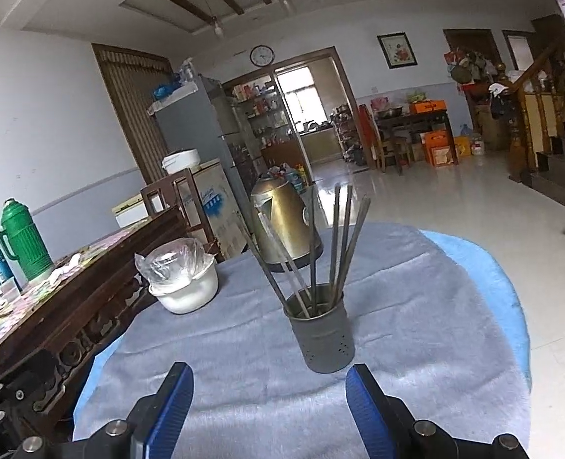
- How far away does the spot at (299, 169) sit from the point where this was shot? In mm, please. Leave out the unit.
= 4609
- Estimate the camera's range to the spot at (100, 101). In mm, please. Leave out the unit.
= 2195
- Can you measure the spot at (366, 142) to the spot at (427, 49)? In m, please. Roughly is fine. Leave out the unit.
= 1.93
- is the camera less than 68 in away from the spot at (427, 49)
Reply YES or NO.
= NO
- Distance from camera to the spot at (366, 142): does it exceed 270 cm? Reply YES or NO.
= YES
